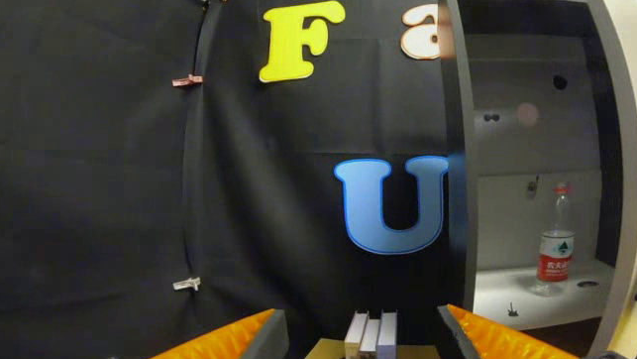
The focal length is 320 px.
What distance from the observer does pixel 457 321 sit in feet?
0.403

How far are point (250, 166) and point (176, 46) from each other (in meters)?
0.511

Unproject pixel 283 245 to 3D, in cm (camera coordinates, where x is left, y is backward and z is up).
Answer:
(10.4, -90.1, -21.7)

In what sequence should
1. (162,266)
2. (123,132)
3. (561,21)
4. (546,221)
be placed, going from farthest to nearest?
(162,266)
(123,132)
(546,221)
(561,21)

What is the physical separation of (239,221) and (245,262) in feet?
0.481

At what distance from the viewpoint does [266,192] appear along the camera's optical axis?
91.8 cm

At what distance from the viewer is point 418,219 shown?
0.802 m

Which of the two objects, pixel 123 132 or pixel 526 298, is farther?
pixel 123 132

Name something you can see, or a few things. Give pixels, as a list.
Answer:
- clear plastic bottle (556, 242)

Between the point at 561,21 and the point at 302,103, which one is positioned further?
the point at 302,103

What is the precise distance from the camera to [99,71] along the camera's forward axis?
618mm

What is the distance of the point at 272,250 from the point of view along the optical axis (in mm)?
910

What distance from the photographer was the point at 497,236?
1.948 ft

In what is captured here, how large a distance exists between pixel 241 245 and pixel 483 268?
689 mm

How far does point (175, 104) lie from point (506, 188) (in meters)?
0.945

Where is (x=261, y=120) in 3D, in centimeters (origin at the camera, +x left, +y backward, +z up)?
(17.6, -92.7, 19.8)

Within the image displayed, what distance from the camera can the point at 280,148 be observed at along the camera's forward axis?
2.989ft

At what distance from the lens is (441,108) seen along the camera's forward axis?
2.595 feet
